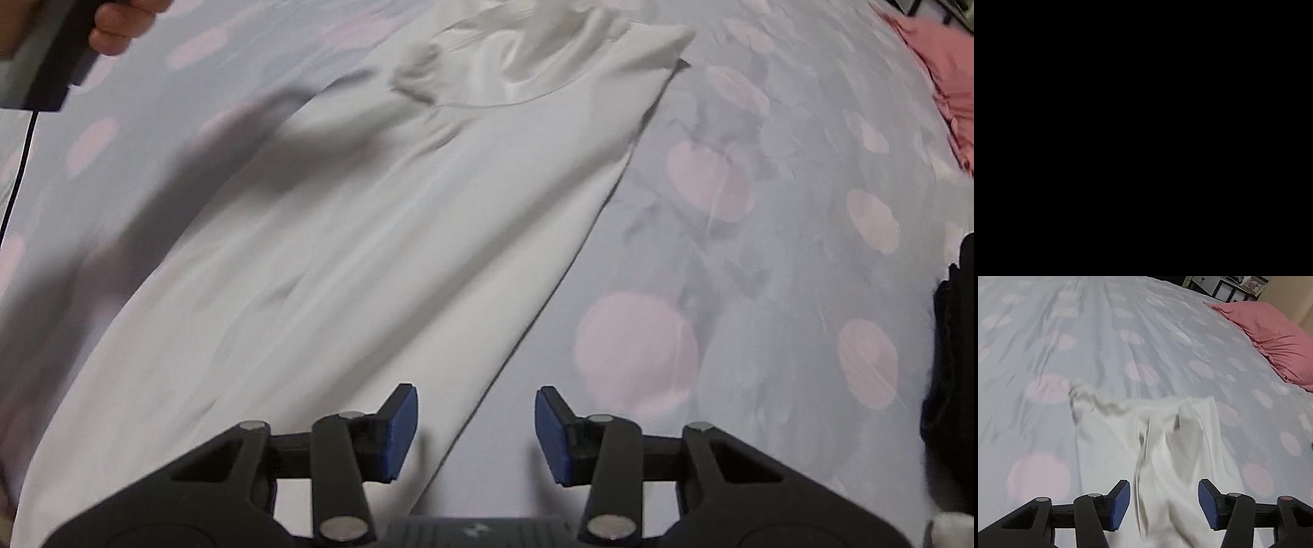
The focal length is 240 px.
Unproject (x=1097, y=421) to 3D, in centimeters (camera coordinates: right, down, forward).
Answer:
(-6.5, 1.2, 32.2)

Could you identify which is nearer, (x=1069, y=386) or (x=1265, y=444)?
(x=1069, y=386)

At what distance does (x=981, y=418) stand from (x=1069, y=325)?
311mm

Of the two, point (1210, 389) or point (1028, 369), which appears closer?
point (1028, 369)

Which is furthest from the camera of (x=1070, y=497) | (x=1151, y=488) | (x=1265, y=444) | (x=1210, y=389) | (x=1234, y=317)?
(x=1234, y=317)

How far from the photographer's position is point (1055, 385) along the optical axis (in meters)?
0.347

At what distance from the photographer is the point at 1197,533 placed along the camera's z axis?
0.776 ft

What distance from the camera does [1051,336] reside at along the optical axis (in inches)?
17.50

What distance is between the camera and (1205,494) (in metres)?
0.127

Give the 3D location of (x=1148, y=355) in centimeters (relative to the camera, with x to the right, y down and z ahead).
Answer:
(0.6, -12.0, 50.6)

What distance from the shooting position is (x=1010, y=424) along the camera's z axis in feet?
0.886

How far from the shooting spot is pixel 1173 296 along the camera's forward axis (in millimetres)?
1012

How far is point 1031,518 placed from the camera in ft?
0.265

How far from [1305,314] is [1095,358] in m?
1.320

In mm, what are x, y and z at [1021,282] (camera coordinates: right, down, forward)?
(-415, -432, 636)

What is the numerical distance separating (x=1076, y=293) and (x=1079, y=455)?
586 millimetres

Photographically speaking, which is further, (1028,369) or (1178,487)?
(1028,369)

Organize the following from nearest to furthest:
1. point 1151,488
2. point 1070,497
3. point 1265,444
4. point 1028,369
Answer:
point 1070,497 < point 1151,488 < point 1028,369 < point 1265,444

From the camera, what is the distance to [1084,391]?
35.6 cm

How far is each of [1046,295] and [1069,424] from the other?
1.632 feet

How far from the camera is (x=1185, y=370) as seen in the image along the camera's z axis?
51.6cm

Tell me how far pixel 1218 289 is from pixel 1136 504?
1.644 m

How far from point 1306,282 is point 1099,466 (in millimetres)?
1572
